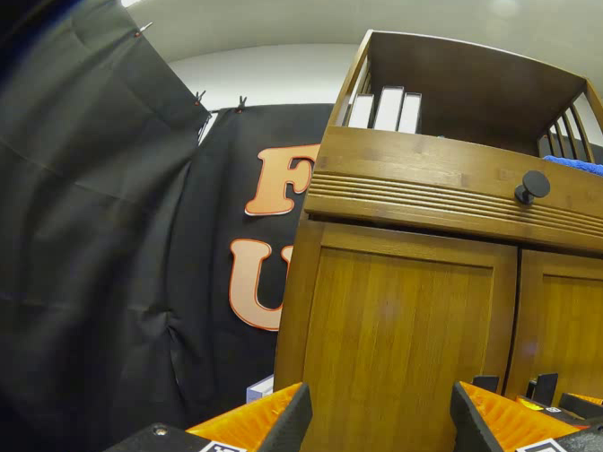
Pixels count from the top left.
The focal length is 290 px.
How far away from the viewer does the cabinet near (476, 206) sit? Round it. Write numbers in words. thirty centimetres
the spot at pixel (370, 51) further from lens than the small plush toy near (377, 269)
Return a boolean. not found
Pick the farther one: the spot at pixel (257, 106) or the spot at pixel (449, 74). the spot at pixel (257, 106)
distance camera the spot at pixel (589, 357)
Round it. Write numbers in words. nineteen centimetres
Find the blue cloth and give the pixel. (585, 166)
